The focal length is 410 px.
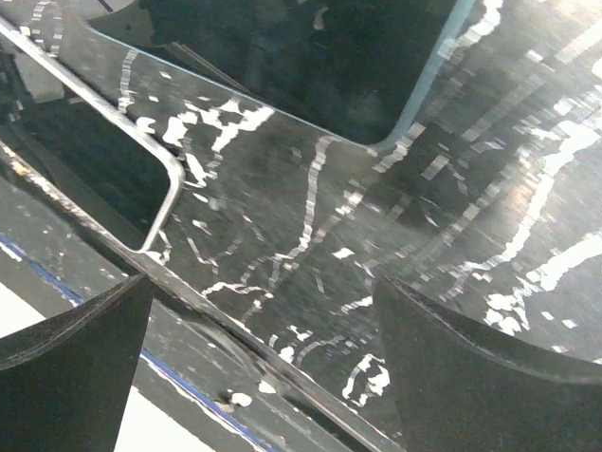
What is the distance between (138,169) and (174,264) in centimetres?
6.5

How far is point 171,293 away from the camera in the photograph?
0.264 m

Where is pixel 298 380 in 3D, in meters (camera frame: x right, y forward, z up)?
(-0.002, 0.261, -0.098)

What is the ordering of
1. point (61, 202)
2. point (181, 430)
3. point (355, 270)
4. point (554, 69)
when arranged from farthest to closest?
1. point (181, 430)
2. point (61, 202)
3. point (355, 270)
4. point (554, 69)

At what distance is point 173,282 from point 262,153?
11.7 cm

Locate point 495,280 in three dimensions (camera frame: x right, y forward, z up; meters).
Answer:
(0.080, 0.177, -0.023)

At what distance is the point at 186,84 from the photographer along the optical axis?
17.9 cm

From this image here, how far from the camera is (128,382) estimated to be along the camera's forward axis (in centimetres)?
12.2

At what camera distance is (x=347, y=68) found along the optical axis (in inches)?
5.92

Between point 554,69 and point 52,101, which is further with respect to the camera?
point 52,101

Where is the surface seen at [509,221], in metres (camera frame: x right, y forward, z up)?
(0.079, 0.163, 0.002)

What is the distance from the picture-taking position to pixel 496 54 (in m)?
0.137

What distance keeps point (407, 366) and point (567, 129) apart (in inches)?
3.70

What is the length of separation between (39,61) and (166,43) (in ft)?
0.261

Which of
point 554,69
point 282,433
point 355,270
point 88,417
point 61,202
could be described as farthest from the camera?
point 282,433

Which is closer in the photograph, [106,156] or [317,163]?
[317,163]

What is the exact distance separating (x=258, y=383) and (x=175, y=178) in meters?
0.156

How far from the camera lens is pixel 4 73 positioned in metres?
0.213

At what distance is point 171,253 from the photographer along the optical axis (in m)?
0.238

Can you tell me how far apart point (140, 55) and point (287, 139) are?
3.05 inches

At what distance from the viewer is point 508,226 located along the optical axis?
0.537 ft

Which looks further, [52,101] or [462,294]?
[52,101]

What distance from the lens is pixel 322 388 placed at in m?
0.252
